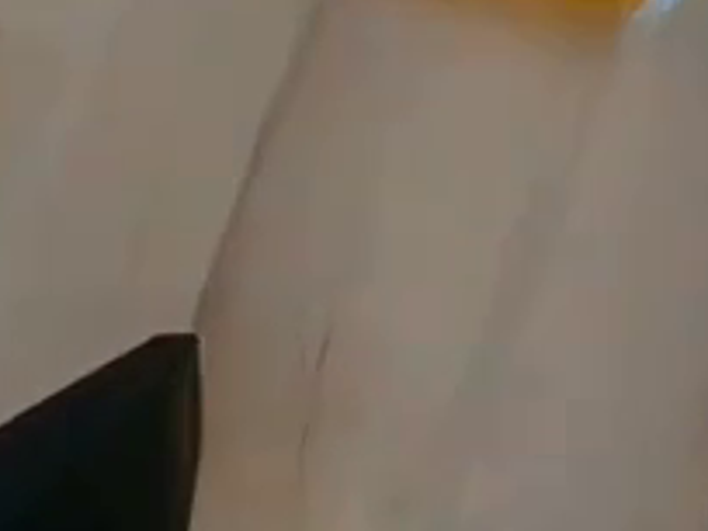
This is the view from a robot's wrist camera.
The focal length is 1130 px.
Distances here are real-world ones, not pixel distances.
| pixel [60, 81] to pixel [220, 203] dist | 4.6 cm |
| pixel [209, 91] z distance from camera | 26.8 cm |
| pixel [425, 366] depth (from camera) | 27.3 cm |
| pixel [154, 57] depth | 26.6 cm |
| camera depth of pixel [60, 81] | 26.2 cm |
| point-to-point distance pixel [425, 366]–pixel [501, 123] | 6.3 cm |
